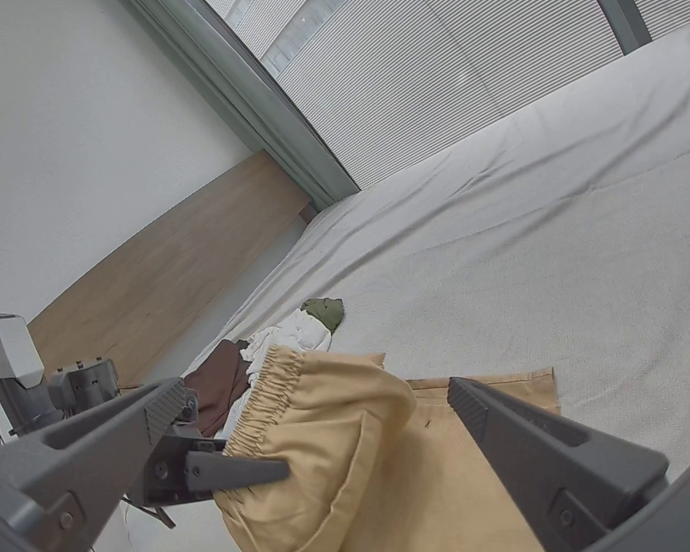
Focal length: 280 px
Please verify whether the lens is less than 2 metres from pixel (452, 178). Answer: Yes.
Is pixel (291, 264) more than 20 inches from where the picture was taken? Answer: Yes.
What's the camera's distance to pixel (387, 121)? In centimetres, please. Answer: Roughly 114.9 centimetres.
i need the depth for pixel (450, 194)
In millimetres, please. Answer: Roughly 669 millimetres.
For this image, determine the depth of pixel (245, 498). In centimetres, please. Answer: Roughly 16.0 centimetres.
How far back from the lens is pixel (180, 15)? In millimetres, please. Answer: Roughly 886 millimetres.
